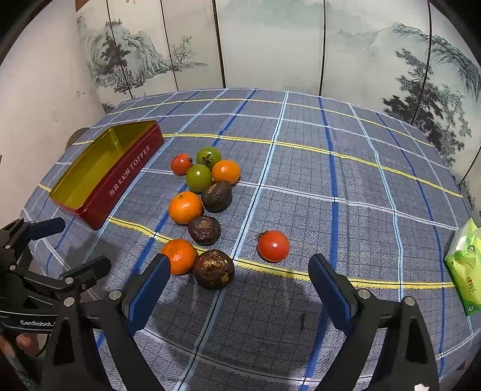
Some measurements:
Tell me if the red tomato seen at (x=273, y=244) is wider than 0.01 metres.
yes

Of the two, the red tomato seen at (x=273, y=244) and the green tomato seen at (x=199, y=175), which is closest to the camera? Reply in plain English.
In this photo, of the red tomato seen at (x=273, y=244) and the green tomato seen at (x=199, y=175), the one closer to the camera is the red tomato.

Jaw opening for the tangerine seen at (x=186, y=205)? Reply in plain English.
Width-wise, the tangerine seen at (x=186, y=205) comes in at 0.040 metres.

